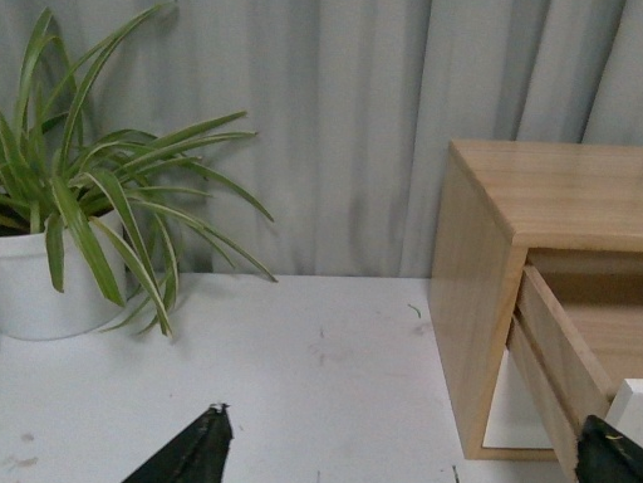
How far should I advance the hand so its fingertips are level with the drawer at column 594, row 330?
23.6 cm
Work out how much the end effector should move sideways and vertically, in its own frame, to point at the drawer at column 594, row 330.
Right 17.4 cm and down 13.3 cm
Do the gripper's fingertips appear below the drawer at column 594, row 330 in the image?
Yes
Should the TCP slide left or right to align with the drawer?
Right
